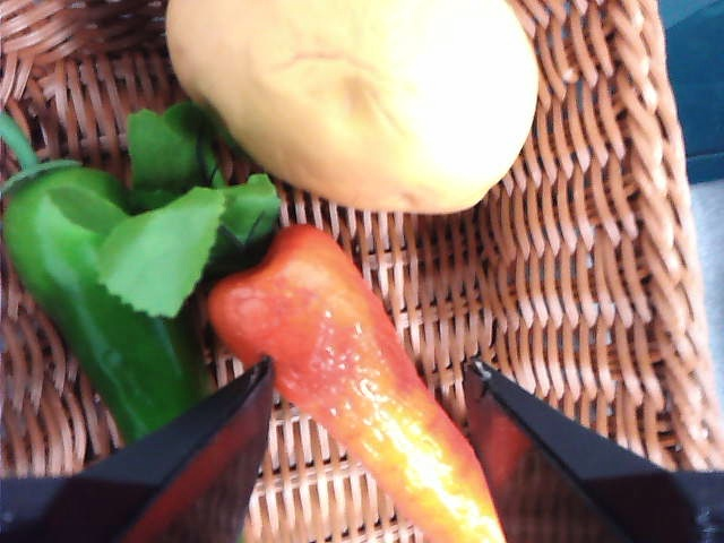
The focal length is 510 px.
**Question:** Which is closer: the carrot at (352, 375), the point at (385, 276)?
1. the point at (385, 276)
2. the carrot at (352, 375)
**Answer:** 2

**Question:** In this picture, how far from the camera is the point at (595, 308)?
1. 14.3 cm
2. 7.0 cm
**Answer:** 1

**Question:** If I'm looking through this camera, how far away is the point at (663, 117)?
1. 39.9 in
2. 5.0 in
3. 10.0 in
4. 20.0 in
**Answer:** 2

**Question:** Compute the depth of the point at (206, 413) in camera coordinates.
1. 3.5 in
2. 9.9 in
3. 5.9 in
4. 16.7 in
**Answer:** 1

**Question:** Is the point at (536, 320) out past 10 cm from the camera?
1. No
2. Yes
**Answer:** 2

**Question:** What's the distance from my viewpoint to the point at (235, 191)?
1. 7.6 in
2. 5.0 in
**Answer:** 2

